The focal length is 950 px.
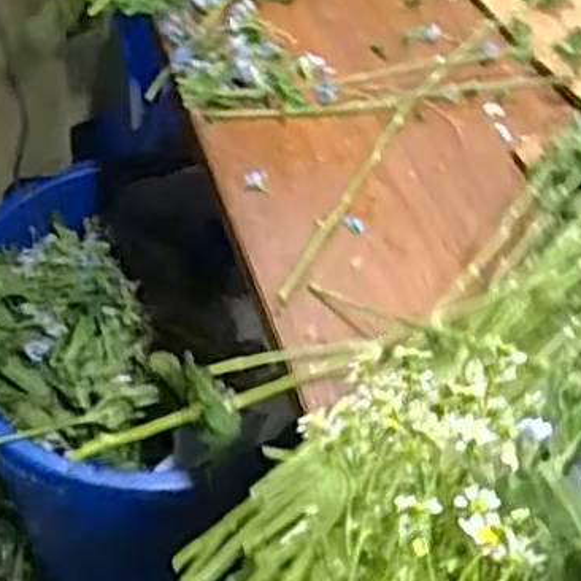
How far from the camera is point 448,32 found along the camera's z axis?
3.251 ft

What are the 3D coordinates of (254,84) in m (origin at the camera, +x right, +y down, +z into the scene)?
(-0.033, -0.194, 0.880)

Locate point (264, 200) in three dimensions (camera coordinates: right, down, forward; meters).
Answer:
(-0.023, -0.078, 0.814)

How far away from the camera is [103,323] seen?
3.413 ft

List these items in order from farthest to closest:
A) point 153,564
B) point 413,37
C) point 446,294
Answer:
point 153,564 > point 413,37 > point 446,294

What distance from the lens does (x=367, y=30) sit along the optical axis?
990 mm

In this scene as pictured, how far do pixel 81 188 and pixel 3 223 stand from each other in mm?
107

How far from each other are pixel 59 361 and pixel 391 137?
1.405 feet

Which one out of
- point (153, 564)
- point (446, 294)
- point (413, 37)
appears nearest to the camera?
point (446, 294)

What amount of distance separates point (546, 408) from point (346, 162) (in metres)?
0.491

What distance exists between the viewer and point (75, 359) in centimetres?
102.1

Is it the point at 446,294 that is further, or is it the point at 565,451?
the point at 446,294

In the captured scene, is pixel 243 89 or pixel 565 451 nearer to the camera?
pixel 565 451

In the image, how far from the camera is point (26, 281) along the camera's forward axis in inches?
41.62

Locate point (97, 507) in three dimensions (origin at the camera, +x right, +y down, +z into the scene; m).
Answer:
(-0.269, 0.301, 1.337)

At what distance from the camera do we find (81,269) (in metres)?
1.063

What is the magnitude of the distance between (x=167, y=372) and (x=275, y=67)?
35.0 centimetres

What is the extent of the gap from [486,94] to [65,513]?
821 millimetres

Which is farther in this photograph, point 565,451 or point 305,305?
point 305,305

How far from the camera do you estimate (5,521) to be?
134.5 centimetres

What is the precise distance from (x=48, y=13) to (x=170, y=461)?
17.56 inches

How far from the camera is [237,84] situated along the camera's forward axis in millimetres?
883

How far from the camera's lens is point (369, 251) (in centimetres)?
79.0
